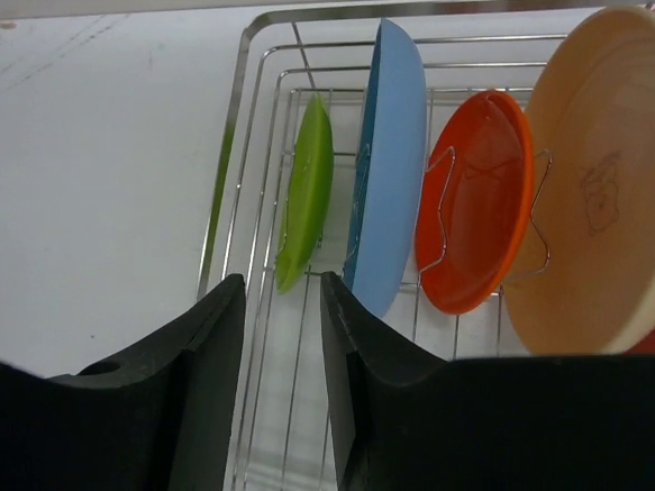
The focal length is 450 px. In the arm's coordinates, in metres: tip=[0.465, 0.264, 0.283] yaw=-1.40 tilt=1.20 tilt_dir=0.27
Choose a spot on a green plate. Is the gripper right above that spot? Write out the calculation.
Green plate: at (311, 173)
Spot straight below the gripper: (369, 333)
Offset right in the picture ≈ -0.018 m
Offset up in the picture ≈ 0.095 m
Picture right, in the arm's axes = (cos(yaw), sin(yaw)) = (cos(-1.40), sin(-1.40)) = (0.170, -0.985)
Picture up, in the arm's axes = (-sin(yaw), cos(yaw)) = (0.985, 0.170)
Move = offset right · picture right + offset up · picture up = -0.018 · (0.170, -0.985) + 0.095 · (0.985, 0.170) = (0.091, 0.034) m
Goal = tip + move = (0.465, 0.264) + (0.091, 0.034) = (0.556, 0.298) m
Distance to move = √(0.091² + 0.034²) = 0.097 m
Lined up (within 0.02 m)? 0.097 ≥ 0.02, so no
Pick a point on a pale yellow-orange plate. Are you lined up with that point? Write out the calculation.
Pale yellow-orange plate: at (591, 108)
Spot straight below the gripper: (369, 333)
Offset right in the picture ≈ 0.138 m
Offset up in the picture ≈ 0.096 m
Picture right, in the arm's axes = (cos(yaw), sin(yaw)) = (cos(-1.40), sin(-1.40)) = (0.170, -0.985)
Picture up, in the arm's axes = (-sin(yaw), cos(yaw)) = (0.985, 0.170)
Move = offset right · picture right + offset up · picture up = 0.138 · (0.170, -0.985) + 0.096 · (0.985, 0.170) = (0.118, -0.120) m
Goal = tip + move = (0.465, 0.264) + (0.118, -0.120) = (0.583, 0.144) m
Distance to move = √(0.118² + (-0.120)²) = 0.168 m
Lined up (within 0.02 m)? 0.168 ≥ 0.02, so no
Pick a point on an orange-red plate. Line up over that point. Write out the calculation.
Orange-red plate: at (491, 114)
Spot straight below the gripper: (369, 333)
Offset right in the picture ≈ 0.102 m
Offset up in the picture ≈ 0.130 m
Picture right, in the arm's axes = (cos(yaw), sin(yaw)) = (cos(-1.40), sin(-1.40)) = (0.170, -0.985)
Picture up, in the arm's axes = (-sin(yaw), cos(yaw)) = (0.985, 0.170)
Move = offset right · picture right + offset up · picture up = 0.102 · (0.170, -0.985) + 0.130 · (0.985, 0.170) = (0.145, -0.078) m
Goal = tip + move = (0.465, 0.264) + (0.145, -0.078) = (0.610, 0.186) m
Distance to move = √(0.145² + (-0.078)²) = 0.165 m
Lined up to begin with (within 0.02 m)? 0.165 ≥ 0.02, so no
